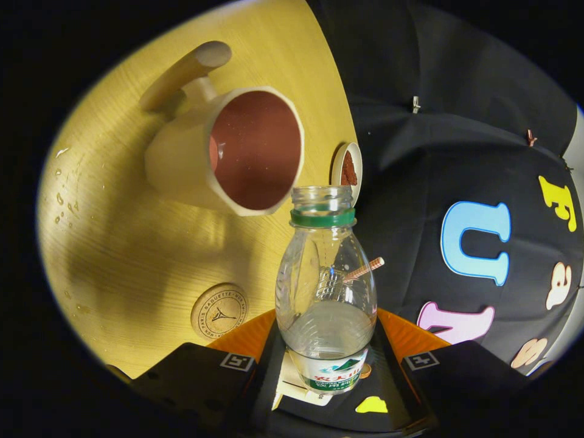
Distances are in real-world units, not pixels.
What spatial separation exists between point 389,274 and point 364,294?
542mm

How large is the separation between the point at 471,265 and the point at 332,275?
64.6cm

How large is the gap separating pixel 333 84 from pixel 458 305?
3.023ft

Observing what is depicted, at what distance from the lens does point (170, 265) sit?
0.169 m

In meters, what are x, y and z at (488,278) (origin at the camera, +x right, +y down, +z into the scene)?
(0.616, 0.220, 0.371)

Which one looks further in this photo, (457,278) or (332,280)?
(457,278)

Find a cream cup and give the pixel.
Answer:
(227, 152)

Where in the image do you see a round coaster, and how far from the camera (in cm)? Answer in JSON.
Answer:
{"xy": [219, 311], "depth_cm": 22.6}

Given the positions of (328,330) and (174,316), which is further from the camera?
(174,316)

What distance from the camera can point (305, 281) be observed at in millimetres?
98

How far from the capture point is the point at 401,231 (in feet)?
1.936

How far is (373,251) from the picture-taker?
60.5cm

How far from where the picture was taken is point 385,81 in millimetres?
632

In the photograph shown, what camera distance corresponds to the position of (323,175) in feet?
1.661

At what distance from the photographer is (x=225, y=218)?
0.241 meters

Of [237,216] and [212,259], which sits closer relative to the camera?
[212,259]

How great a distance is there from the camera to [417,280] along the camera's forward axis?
49.4 cm

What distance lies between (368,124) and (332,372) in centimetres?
106.0

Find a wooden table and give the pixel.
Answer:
(135, 255)

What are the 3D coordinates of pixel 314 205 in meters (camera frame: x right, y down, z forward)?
(0.011, -0.007, 0.096)
